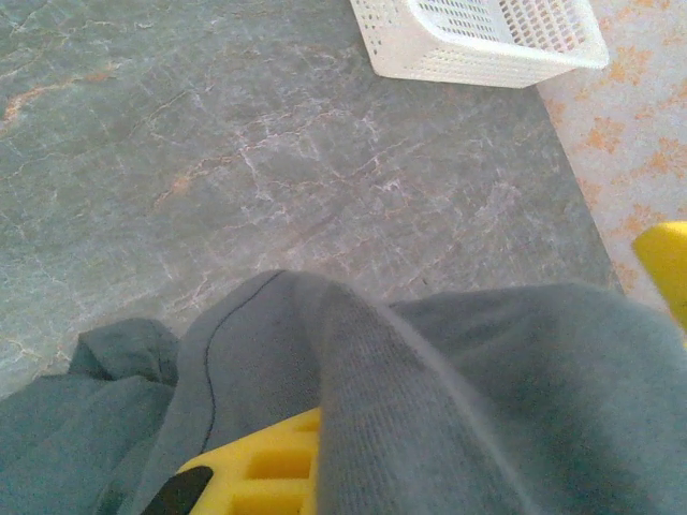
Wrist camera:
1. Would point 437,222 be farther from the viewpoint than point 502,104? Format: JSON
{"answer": false}
